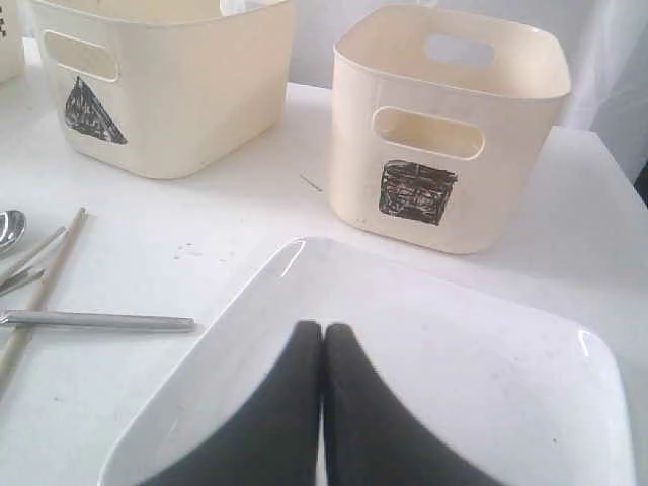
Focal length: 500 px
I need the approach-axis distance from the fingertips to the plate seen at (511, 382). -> 16 centimeters.
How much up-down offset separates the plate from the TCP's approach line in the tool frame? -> Should be 13 centimeters down.
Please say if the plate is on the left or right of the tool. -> Going by the photo, right.
